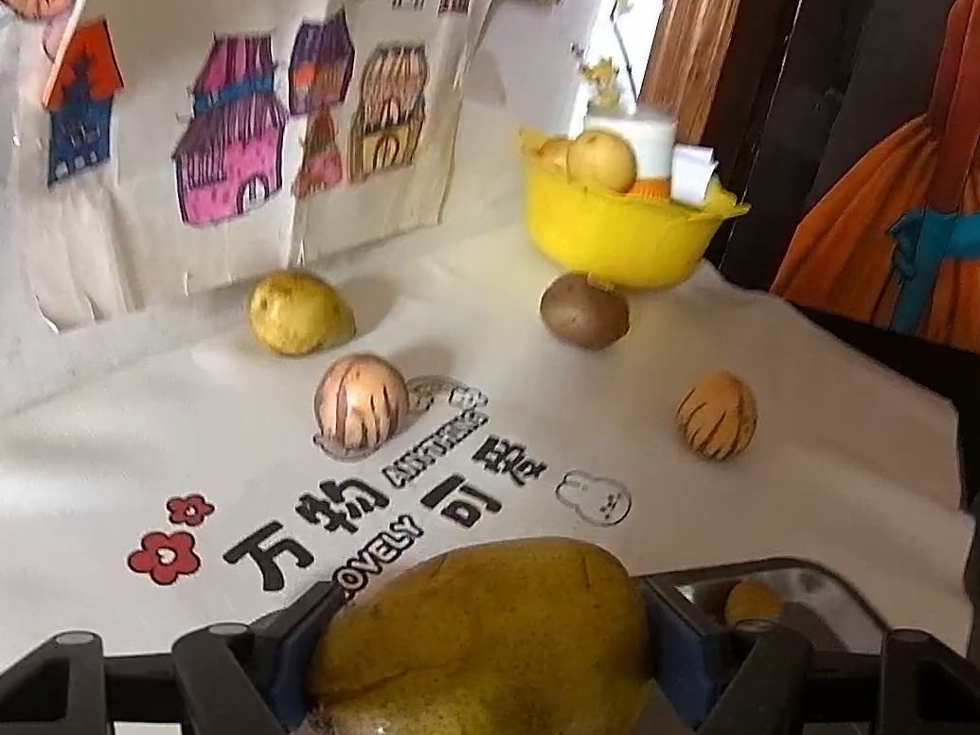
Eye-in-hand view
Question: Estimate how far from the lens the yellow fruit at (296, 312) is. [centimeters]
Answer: 38.8

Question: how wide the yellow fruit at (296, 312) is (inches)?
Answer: 2.3

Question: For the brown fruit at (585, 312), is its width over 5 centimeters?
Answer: Yep.

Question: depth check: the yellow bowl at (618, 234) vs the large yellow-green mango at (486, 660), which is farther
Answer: yellow bowl

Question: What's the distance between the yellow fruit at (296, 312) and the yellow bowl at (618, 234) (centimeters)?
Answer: 28.7

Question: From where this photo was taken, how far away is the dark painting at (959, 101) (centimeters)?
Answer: 78.4

